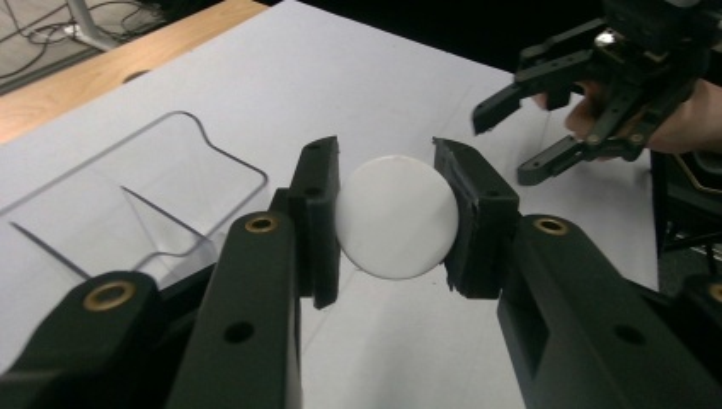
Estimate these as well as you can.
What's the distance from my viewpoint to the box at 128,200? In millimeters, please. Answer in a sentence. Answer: From where the picture was taken, the box at 128,200 is about 192mm away.
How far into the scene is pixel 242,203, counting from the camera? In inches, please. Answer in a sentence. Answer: Pixel 242,203 is at a depth of 6.7in.
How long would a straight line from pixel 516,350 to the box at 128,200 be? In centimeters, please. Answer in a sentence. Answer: The straight-line distance between pixel 516,350 and the box at 128,200 is 19.5cm.
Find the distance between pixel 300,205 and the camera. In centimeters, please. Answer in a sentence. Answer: The distance between the lens and pixel 300,205 is 8.4cm.
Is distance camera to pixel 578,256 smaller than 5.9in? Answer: Yes
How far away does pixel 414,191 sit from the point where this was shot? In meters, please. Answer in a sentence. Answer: Pixel 414,191 lies at roughly 0.095m from the camera.
